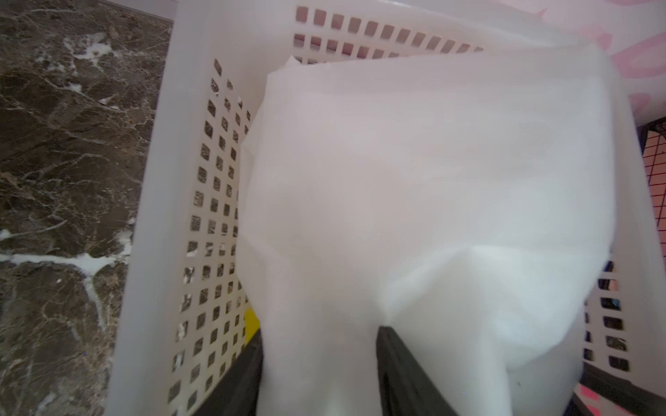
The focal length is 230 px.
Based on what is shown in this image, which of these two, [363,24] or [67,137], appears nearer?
[363,24]

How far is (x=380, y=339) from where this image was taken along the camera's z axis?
0.084 meters

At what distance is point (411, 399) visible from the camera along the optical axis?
0.201 ft

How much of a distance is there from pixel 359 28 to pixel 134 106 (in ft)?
0.608

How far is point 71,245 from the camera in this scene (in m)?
0.164

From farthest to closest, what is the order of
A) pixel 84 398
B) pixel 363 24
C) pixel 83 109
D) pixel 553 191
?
pixel 83 109 → pixel 84 398 → pixel 363 24 → pixel 553 191

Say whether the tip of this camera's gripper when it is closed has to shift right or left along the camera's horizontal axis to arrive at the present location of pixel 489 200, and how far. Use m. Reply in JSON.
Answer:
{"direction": "right", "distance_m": 0.056}

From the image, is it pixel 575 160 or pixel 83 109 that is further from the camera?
pixel 83 109

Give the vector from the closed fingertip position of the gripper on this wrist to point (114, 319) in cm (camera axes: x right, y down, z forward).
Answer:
(-14.9, 2.4, 6.9)

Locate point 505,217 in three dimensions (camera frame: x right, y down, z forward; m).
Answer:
(0.062, 0.003, 0.081)

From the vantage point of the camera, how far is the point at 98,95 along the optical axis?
18.3 cm

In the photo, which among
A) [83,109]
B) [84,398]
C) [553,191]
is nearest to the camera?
[553,191]

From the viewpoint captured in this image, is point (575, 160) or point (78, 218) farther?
point (78, 218)

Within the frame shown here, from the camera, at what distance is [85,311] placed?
0.161m

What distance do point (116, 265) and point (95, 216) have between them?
3.7 cm

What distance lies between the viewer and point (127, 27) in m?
0.195

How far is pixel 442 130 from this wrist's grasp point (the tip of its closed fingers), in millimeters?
89

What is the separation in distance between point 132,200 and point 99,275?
53 mm

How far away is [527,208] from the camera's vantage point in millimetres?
81

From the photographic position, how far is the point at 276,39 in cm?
12.1

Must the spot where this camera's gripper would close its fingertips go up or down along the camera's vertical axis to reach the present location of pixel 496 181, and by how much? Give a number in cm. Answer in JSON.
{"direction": "up", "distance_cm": 5.9}

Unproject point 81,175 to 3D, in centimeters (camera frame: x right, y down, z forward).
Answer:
(-18.1, -2.2, 17.2)

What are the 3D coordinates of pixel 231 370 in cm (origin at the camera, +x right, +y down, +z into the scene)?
(-2.8, 4.5, 6.8)

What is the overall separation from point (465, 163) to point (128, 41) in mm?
268

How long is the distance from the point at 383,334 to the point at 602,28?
273 mm

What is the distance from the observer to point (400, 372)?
0.069 metres

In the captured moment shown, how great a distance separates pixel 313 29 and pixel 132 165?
0.544 ft
